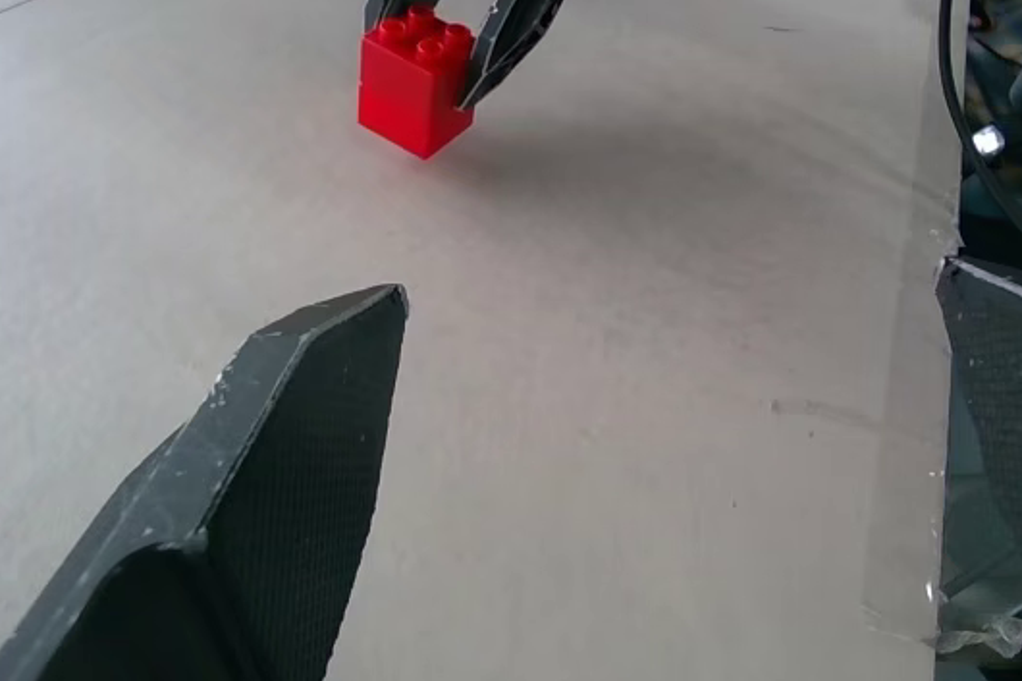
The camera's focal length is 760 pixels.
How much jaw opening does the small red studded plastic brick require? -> About 3.6 cm.
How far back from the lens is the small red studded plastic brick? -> About 25.3 cm.
